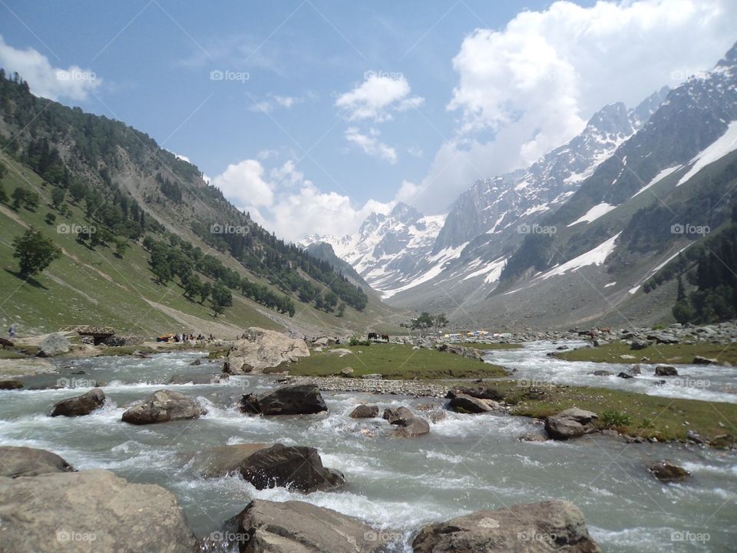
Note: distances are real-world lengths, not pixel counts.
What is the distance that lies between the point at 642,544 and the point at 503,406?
693 inches

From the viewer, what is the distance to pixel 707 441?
19.8m

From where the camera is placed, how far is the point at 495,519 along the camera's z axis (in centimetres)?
1028

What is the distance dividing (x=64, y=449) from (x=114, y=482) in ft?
35.0

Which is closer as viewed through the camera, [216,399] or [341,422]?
[341,422]

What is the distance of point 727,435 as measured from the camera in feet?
65.3

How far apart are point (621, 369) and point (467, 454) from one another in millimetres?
35344

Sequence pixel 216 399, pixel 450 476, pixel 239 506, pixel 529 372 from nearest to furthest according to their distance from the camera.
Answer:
pixel 239 506, pixel 450 476, pixel 216 399, pixel 529 372

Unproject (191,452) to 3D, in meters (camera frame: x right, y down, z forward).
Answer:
(-8.17, 8.14, 18.23)

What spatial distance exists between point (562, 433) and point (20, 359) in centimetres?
5215

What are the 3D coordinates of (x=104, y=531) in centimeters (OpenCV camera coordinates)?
(-604, 581, 902)

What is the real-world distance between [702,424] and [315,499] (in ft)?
71.8

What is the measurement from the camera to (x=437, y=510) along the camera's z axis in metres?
13.1

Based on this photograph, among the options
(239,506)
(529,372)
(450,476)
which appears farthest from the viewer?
(529,372)

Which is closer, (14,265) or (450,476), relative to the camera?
(450,476)

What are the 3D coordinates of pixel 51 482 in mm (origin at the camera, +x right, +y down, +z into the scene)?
(-8180, 5311, 10172)

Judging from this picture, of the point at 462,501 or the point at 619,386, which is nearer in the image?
the point at 462,501

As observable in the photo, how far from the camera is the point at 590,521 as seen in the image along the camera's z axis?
12.5 metres

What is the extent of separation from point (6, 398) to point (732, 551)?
4022 centimetres

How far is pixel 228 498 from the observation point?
13664 mm

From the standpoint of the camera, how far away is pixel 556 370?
4628cm

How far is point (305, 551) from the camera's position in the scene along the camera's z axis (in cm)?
923

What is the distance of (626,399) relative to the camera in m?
27.7
